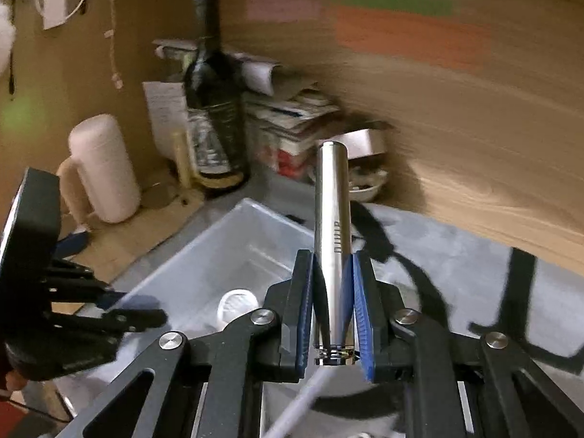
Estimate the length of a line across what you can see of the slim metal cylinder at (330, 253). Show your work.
Real size ≈ 1.5 cm
Opposite edges: (315, 253), (351, 253)
Size in the image = 351 - 315 = 36 px
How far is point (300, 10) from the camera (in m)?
0.388
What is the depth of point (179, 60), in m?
0.368
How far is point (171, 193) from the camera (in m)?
0.435
